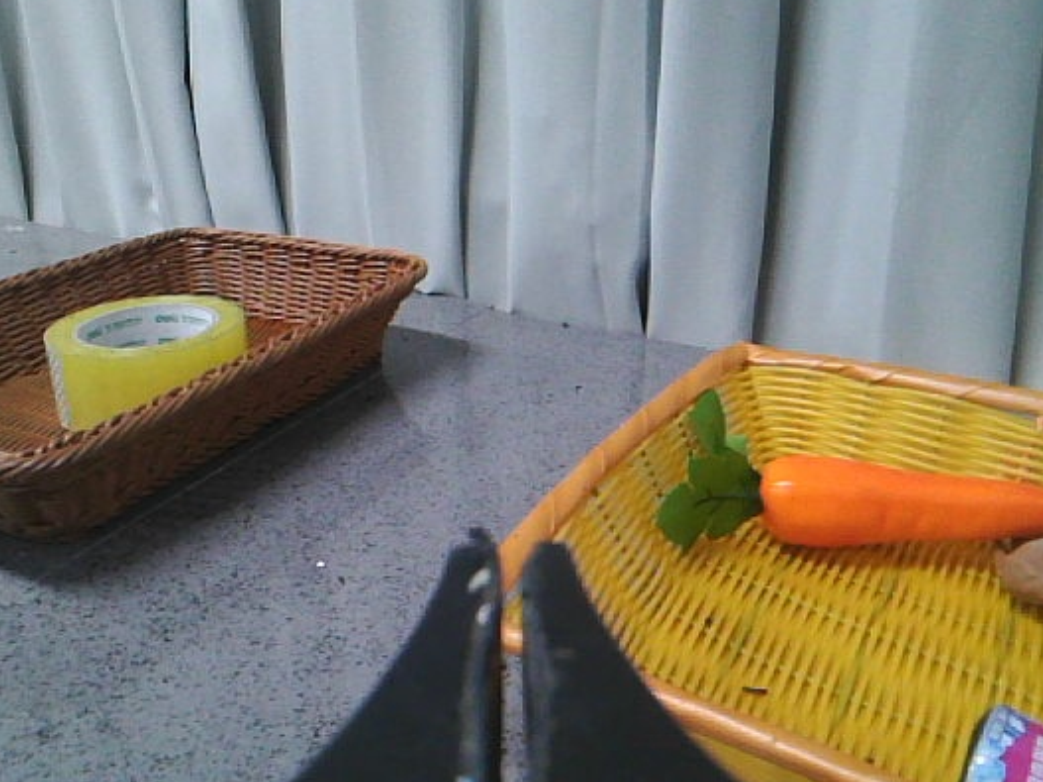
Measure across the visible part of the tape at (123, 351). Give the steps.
True span ≈ 10.8 cm
Edges: (53, 383), (232, 303)
Span in the image = sqrt((232 - 53)^2 + (383 - 303)^2) = 196 px
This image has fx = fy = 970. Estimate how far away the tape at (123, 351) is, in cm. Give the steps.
Depth = focal length * true span / span in the image = 970 * 10.8 / 196 = 53.4 cm
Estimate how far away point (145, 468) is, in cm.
47.8
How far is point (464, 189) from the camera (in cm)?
78.7
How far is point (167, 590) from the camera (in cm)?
43.4
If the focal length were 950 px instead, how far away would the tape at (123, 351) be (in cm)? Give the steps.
Depth = focal length * true span / span in the image = 950 * 10.8 / 196 = 52.3 cm
